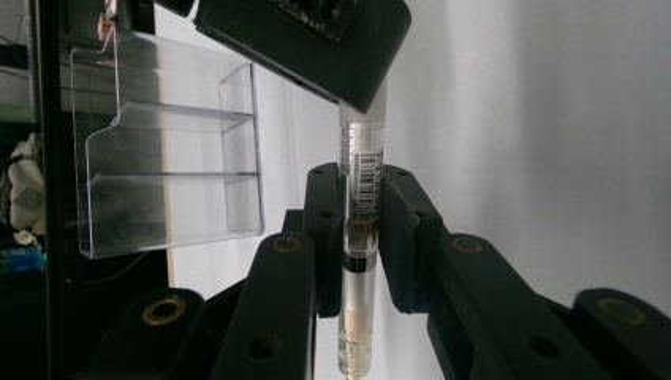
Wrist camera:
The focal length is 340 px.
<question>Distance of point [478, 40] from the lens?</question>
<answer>12.8 cm, roughly.</answer>
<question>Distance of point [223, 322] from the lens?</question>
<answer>6.8 cm, roughly.</answer>
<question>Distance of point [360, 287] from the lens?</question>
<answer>10.0 cm, roughly.</answer>
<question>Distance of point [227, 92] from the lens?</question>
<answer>23.4 cm, roughly.</answer>
